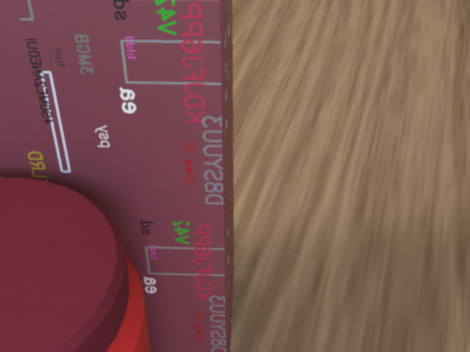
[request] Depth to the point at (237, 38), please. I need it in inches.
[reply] 21.8 inches
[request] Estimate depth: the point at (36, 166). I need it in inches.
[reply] 8.3 inches
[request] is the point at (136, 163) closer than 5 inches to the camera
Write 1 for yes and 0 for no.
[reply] 0
